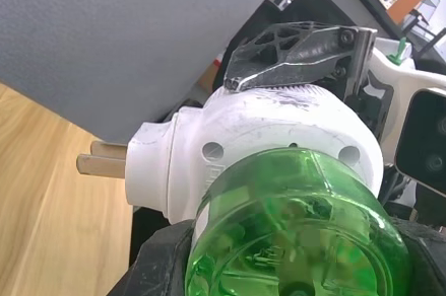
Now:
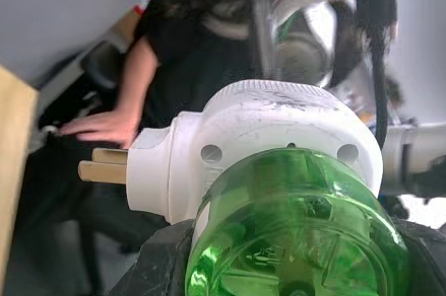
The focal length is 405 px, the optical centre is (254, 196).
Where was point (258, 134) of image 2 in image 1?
moved
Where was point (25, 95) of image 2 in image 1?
hidden
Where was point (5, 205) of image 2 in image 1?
[121, 267]
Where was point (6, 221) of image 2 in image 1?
hidden
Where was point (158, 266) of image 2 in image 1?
on the gripper
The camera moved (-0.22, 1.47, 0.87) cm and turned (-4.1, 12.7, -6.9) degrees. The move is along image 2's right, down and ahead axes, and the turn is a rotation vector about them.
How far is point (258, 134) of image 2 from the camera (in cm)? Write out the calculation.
Match in image 1: it moved, so can't triangulate
Depth ≈ 10.1 cm
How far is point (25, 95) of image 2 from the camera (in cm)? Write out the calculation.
Match in image 1: hidden, so can't triangulate
Depth ≈ 48.7 cm
